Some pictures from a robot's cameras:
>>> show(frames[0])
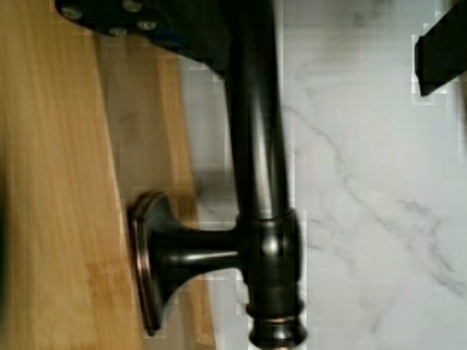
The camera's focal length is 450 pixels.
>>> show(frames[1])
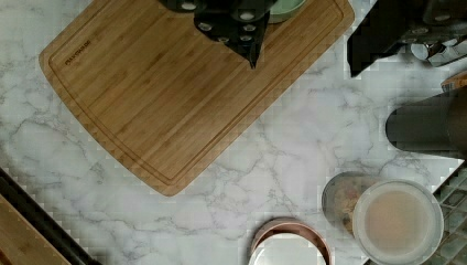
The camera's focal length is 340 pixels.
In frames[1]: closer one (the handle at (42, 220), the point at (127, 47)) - The handle at (42, 220)
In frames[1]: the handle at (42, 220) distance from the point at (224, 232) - 25 cm
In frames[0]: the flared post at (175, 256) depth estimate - 17 cm
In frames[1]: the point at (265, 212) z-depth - 52 cm
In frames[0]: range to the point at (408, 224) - 26 cm
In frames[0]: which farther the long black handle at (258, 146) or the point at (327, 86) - The point at (327, 86)
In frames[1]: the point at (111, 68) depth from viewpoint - 51 cm
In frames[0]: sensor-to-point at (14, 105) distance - 13 cm
